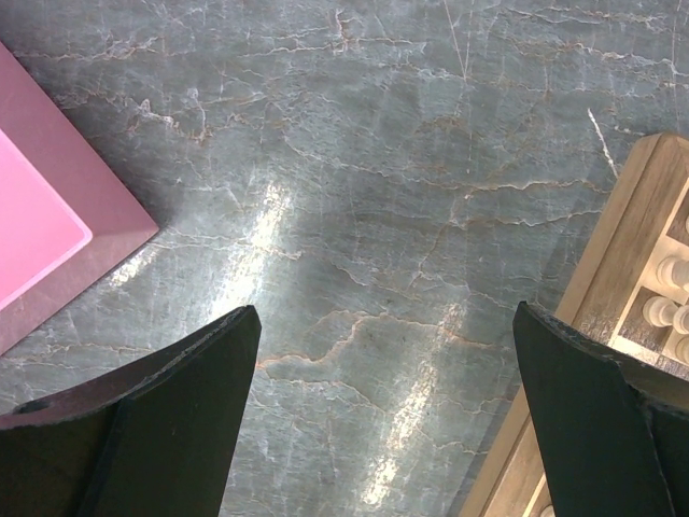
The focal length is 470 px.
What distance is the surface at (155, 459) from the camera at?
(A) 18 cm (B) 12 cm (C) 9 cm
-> (C) 9 cm
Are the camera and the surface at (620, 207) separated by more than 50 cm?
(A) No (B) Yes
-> (A) No
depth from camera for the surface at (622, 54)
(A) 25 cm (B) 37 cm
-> (A) 25 cm
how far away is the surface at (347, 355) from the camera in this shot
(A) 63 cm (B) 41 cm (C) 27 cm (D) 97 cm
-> (C) 27 cm
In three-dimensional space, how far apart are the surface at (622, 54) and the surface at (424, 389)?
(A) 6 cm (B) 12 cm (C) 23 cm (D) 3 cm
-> (C) 23 cm
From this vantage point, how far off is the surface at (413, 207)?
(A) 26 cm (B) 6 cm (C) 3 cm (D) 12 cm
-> (A) 26 cm
